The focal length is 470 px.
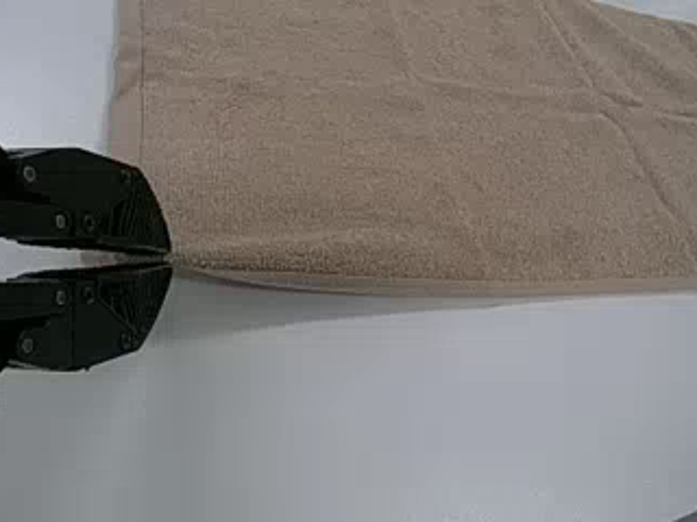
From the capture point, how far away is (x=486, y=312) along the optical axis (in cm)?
34.1

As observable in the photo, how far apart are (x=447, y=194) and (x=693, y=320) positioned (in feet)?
0.778

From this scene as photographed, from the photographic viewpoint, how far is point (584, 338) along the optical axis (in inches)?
14.13

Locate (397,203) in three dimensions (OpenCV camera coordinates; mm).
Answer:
(36, -42, 349)

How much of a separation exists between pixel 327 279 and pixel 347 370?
5.9 centimetres

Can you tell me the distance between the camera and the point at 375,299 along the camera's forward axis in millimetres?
316

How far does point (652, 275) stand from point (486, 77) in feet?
0.731

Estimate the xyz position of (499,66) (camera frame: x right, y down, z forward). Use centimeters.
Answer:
(14.0, -18.2, 44.2)

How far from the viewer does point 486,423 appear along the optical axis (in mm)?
305

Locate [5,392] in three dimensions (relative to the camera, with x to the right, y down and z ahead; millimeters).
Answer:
(-172, 66, 228)

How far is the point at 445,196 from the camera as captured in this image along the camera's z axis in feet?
1.197

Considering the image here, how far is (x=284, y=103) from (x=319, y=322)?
0.171 meters

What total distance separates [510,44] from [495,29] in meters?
0.022

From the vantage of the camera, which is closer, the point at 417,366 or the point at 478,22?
the point at 417,366

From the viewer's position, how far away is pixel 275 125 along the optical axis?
0.343m

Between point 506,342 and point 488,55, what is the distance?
0.898 ft

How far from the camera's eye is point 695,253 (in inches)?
16.65

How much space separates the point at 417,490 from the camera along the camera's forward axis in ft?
0.894

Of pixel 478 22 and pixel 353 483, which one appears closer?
pixel 353 483

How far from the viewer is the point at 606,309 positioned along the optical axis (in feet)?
1.238

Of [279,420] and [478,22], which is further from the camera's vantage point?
[478,22]
